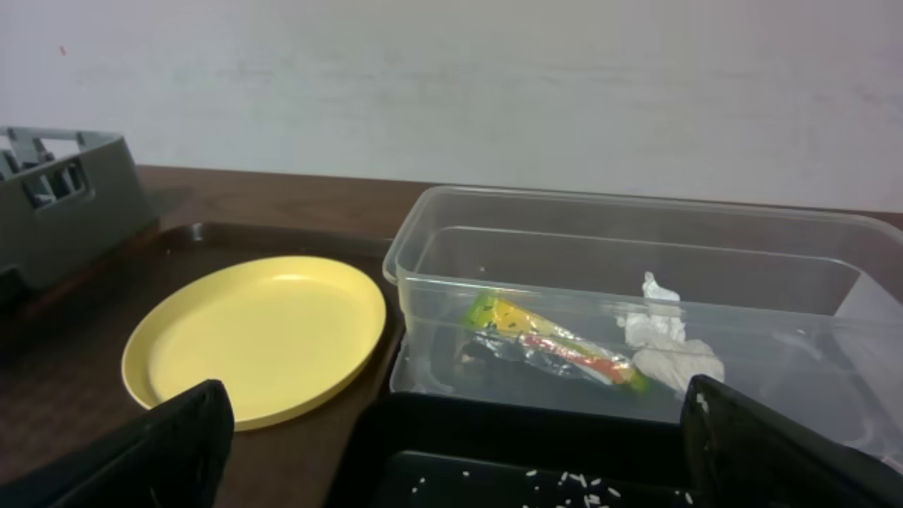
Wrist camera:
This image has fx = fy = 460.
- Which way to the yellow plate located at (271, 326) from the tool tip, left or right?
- That's left.
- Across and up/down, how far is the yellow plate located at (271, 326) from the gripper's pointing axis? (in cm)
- It's 14.2 centimeters to the left and 13.5 centimeters down.
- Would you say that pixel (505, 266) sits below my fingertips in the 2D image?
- No.
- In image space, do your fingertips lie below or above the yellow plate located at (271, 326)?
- The fingertips appear below the yellow plate located at (271, 326) in the camera image.
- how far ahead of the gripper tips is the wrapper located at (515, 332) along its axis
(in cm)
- Roughly 16.1 centimeters ahead of the tips.
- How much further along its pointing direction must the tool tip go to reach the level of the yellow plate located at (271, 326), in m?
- About 0.235 meters, forward only.
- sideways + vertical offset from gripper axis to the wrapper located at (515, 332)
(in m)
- To line the gripper up with the wrapper located at (515, 332) in its own frame, it should move 0.040 meters to the right and 0.088 meters down.
